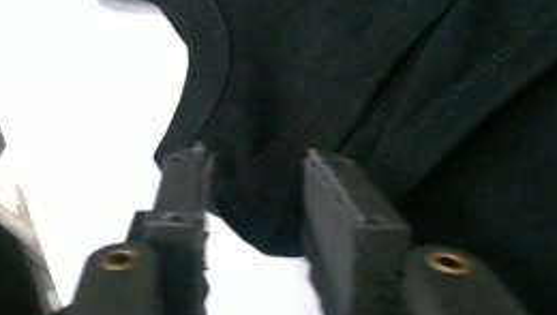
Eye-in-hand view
The depth at the curved neckline at (211, 31) is 17.5 cm.
In this image, the depth of the point at (543, 189) is roughly 10.5 cm.
The distance separating the curved neckline at (211, 31) and the point at (543, 189) is roughly 12.0 cm.
